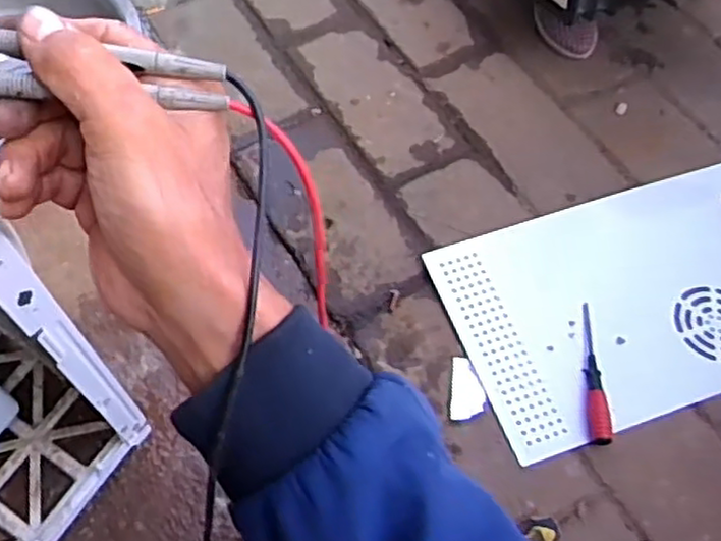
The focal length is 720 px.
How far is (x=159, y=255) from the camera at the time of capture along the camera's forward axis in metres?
0.257

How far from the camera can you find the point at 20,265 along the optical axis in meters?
0.460

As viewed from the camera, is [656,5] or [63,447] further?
[656,5]

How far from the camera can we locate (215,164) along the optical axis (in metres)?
0.275

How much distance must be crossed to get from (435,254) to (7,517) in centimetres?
56.2

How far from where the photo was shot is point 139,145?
0.250m

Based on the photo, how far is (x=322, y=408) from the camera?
0.270 meters

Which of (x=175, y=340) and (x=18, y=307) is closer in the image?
(x=175, y=340)

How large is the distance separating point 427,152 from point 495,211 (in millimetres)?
128

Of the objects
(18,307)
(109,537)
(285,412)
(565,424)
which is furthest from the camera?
(565,424)

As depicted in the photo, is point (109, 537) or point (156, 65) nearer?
point (156, 65)

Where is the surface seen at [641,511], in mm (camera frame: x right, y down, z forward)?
(306, 264, 809)

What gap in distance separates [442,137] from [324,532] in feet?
2.805

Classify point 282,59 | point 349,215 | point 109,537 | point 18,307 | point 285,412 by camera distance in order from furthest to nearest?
1. point 282,59
2. point 349,215
3. point 109,537
4. point 18,307
5. point 285,412

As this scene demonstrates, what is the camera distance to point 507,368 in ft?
2.829

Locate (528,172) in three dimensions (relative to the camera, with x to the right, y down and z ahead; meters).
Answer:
(0.240, -0.141, 1.055)

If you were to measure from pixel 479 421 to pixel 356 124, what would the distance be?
47.9cm

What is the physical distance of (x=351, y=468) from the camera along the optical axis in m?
0.267

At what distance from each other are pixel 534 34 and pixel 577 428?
68.6cm

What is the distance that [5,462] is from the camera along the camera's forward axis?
74.6 cm

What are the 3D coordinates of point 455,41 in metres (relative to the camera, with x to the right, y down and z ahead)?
(0.154, -0.372, 1.182)

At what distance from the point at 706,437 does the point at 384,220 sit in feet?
1.538

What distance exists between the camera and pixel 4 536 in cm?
72.2
